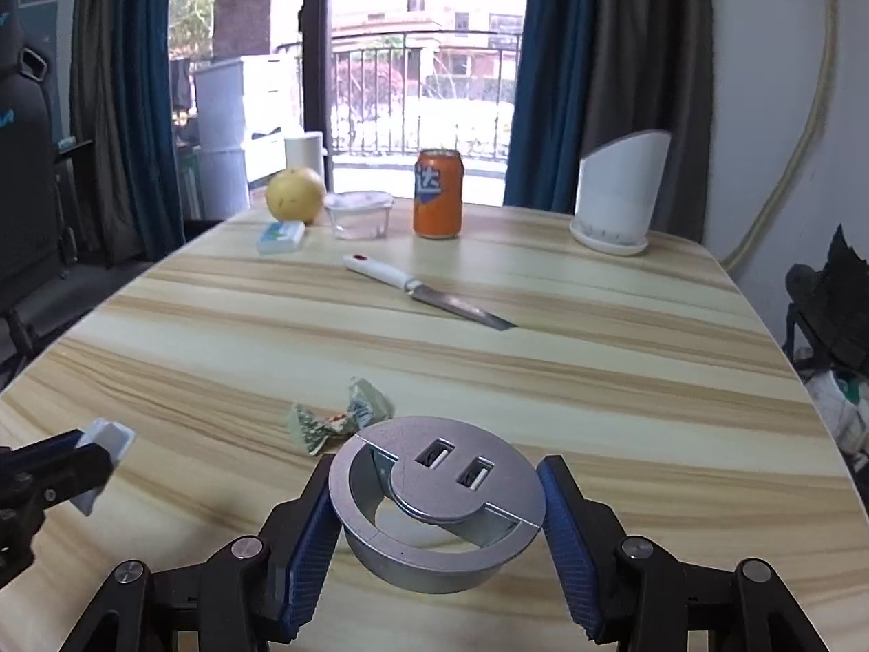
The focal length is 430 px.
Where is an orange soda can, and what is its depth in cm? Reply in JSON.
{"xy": [439, 169], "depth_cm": 47.3}
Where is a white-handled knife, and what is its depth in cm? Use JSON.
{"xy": [362, 265], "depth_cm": 43.6}
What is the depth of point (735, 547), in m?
0.188
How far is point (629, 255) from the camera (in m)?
0.525
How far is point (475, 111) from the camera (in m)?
1.633
